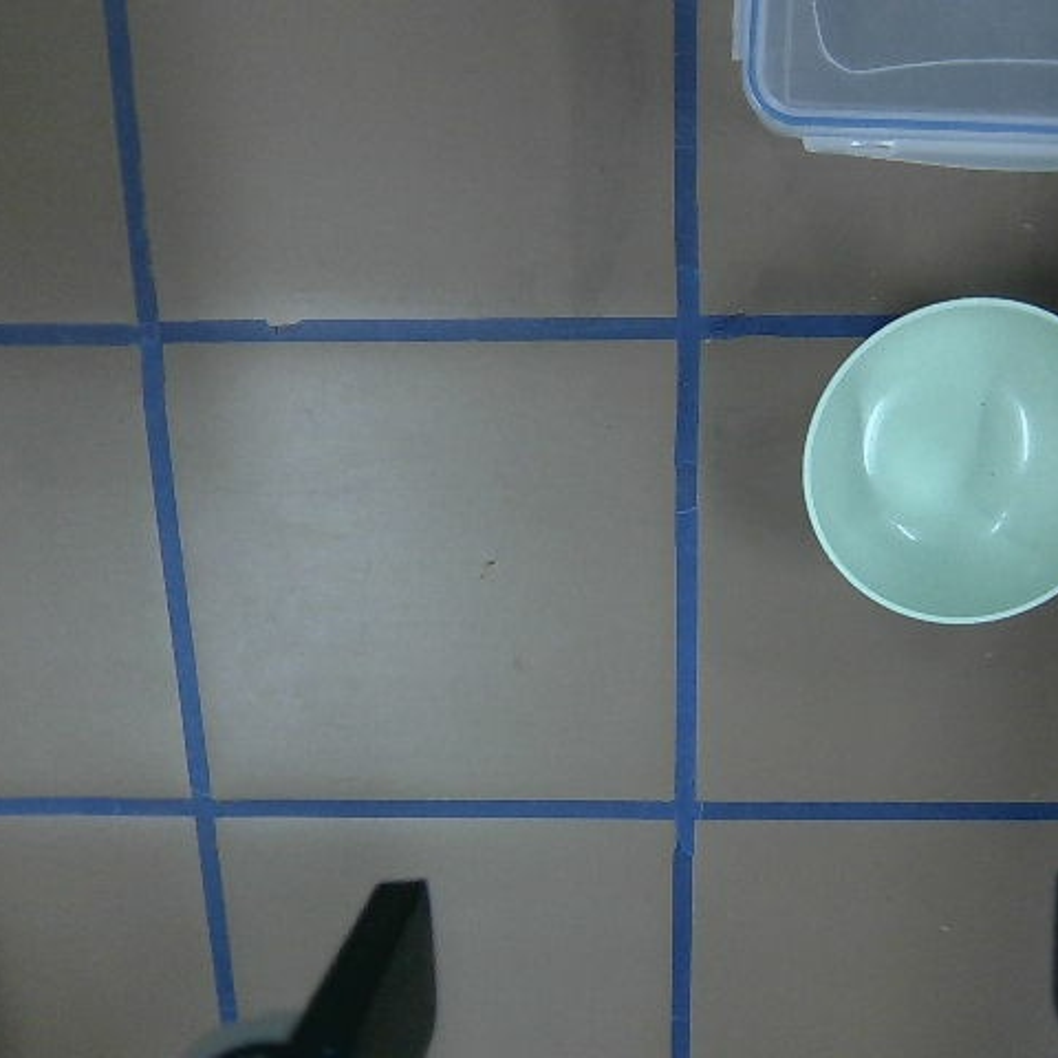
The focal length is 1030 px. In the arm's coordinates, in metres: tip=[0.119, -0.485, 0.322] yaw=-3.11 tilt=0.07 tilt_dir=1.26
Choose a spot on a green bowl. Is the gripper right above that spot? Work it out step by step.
Green bowl: at (973, 439)
Going straight down, the gripper lands at: (703, 531)
Offset right in the image: about 0.123 m
Offset up in the image: about 0.041 m
Image right, in the arm's axes = (cos(yaw), sin(yaw)) = (cos(-3.11), sin(-3.11)) = (-1.000, -0.032)
Image up, in the arm's axes = (-sin(yaw), cos(yaw)) = (0.032, -1.000)
Move = offset right * image right + offset up * image up = 0.123 * (-1.000, -0.032) + 0.041 * (0.032, -1.000) = (-0.122, -0.045) m
Target = tip + move = (0.119, -0.485) + (-0.122, -0.045) = (-0.003, -0.530) m
Length of the move = sqrt((-0.122)^2 + (-0.045)^2) = 0.130 m
Lined up (within 0.02 m)? 0.130 >= 0.02, so no
